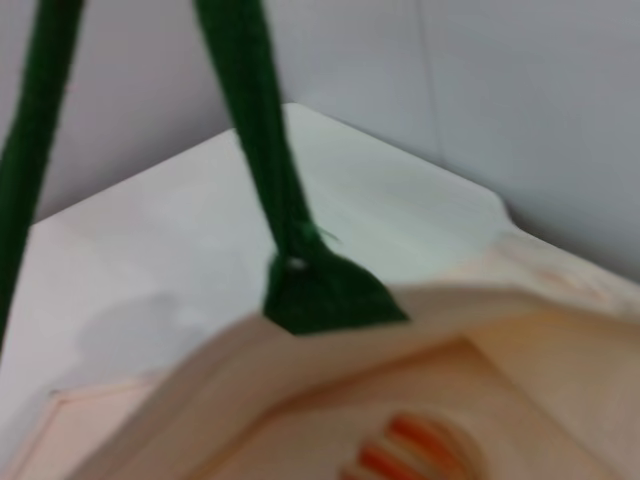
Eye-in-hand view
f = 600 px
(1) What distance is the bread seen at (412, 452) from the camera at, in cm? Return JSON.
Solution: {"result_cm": 32.8}
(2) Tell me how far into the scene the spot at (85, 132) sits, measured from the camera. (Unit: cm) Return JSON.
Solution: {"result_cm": 74.5}
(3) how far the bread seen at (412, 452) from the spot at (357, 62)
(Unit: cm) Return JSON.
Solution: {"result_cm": 40.4}
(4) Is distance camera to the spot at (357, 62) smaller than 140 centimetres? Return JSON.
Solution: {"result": true}
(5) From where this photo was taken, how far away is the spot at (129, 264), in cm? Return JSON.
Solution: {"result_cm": 58.0}
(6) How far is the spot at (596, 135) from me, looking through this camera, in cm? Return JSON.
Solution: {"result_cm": 38.7}
